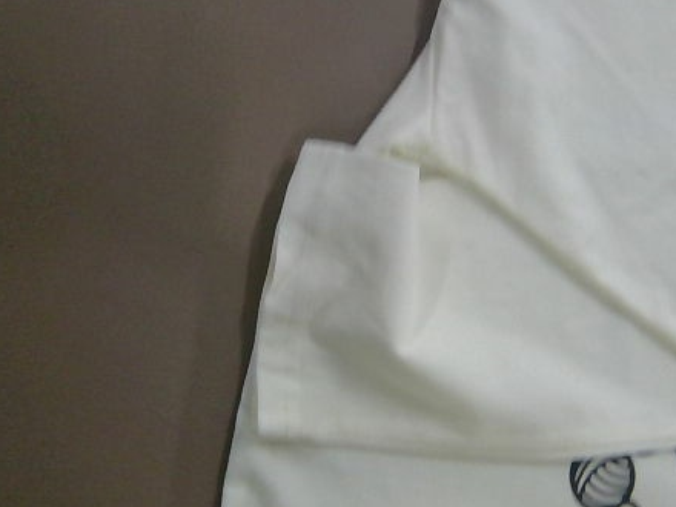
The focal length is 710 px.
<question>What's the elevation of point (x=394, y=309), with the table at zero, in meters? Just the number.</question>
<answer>0.015</answer>
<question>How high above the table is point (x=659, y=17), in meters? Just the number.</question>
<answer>0.000</answer>
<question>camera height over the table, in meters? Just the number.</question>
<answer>0.299</answer>
